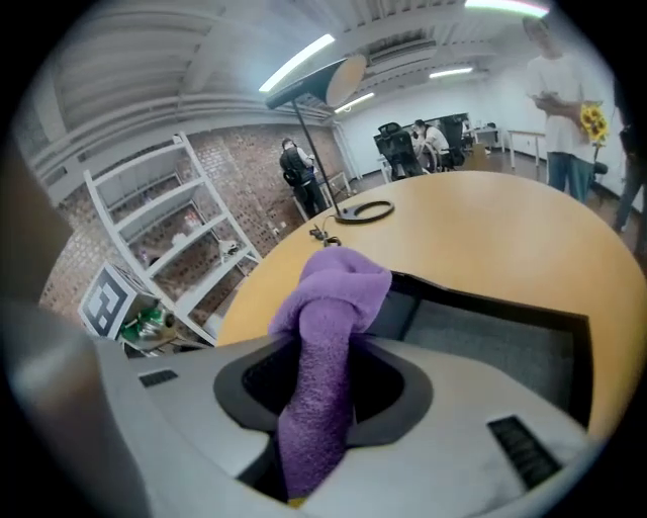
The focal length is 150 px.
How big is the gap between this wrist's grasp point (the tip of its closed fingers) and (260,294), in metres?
0.28

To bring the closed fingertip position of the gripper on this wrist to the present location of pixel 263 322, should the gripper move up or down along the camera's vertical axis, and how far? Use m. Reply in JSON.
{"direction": "down", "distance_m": 0.071}

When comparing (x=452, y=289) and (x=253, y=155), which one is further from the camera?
(x=253, y=155)

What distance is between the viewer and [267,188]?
7.815 ft

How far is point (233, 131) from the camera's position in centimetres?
182.7

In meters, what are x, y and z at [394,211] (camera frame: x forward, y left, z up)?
(0.386, -0.193, 0.118)

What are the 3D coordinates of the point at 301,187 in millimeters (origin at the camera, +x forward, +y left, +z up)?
(2228, 348, 1043)

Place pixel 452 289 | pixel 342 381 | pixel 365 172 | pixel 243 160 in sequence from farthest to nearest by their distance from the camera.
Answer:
pixel 365 172
pixel 243 160
pixel 452 289
pixel 342 381

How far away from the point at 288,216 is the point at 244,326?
2.66m

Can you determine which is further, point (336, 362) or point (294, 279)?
point (294, 279)

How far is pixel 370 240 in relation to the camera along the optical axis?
1.078 ft

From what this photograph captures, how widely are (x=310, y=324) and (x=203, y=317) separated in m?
2.08

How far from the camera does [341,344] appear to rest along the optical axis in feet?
0.28

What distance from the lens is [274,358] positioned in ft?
0.23

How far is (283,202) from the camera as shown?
8.718 ft

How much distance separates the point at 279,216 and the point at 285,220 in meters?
0.14

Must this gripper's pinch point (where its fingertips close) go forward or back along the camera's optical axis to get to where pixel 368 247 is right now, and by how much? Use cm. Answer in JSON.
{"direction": "forward", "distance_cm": 20.5}

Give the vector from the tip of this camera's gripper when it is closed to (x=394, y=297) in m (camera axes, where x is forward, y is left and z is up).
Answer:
(0.056, -0.088, 0.004)

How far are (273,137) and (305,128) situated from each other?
3.05 meters

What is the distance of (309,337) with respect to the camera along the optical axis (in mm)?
88

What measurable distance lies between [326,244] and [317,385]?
1.075 ft

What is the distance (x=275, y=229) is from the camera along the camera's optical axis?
2482 millimetres

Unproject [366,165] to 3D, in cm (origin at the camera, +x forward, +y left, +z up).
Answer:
(444.0, -137.2, 291.6)

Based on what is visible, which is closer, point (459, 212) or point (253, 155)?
point (459, 212)

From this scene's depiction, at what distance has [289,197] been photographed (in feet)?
9.09

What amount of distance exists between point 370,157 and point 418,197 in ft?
16.14

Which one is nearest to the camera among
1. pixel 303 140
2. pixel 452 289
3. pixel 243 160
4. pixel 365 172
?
pixel 452 289
